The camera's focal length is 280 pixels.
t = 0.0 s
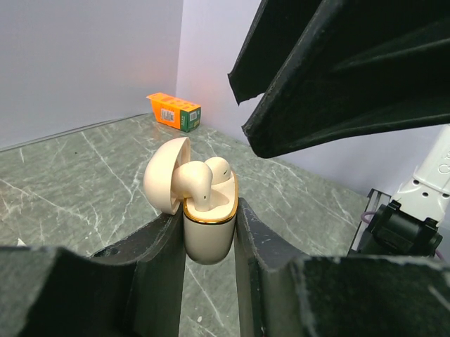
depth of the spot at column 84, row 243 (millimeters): 436
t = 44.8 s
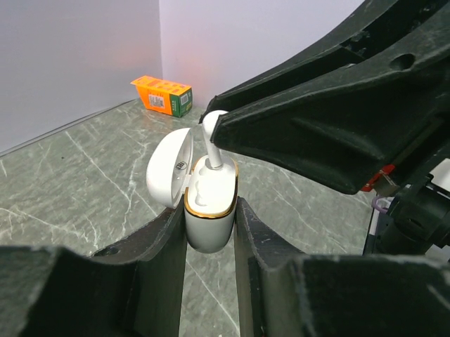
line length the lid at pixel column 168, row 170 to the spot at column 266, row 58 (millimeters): 676
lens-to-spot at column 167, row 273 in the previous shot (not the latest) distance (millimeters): 90
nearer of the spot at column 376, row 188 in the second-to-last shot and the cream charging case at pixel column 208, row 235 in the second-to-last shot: cream charging case at pixel column 208, row 235 in the second-to-last shot
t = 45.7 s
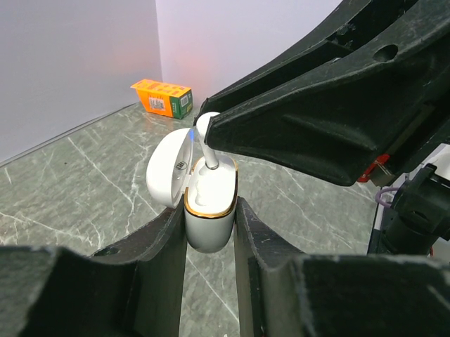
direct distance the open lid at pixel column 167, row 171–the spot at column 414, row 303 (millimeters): 94
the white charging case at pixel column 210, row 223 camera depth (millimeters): 112
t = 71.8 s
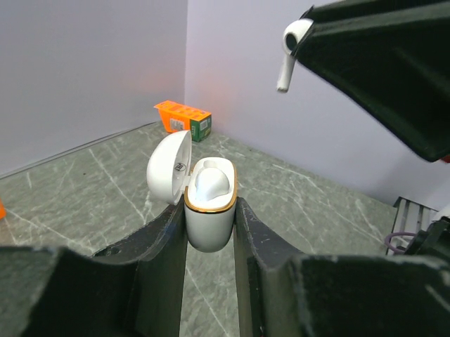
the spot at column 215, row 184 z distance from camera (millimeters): 117
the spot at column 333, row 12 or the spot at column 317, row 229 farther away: spot at column 317, row 229
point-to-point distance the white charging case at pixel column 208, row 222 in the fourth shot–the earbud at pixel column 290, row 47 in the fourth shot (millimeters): 81
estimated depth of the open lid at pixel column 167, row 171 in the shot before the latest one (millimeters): 112
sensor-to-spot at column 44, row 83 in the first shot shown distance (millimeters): 648
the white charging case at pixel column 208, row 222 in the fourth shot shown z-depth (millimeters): 113
